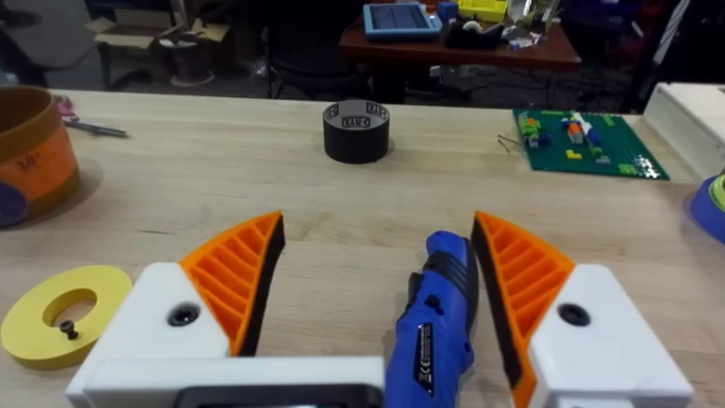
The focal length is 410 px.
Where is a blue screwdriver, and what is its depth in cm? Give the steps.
Pixel: (431, 312)
Edges: (400, 316), (471, 330)
Size in the image = √((471 − 400)² + (330 − 316)²) = 72 px
Physical size ≈ 5.2 cm
Distance from the camera = focal length × physical size / size in the image = 410 × 5.2 / 72 = 29.6 cm
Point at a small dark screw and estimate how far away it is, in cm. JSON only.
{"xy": [68, 330], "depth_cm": 29.4}
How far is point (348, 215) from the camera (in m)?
0.440
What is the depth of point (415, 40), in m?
1.222
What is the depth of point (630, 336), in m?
0.110
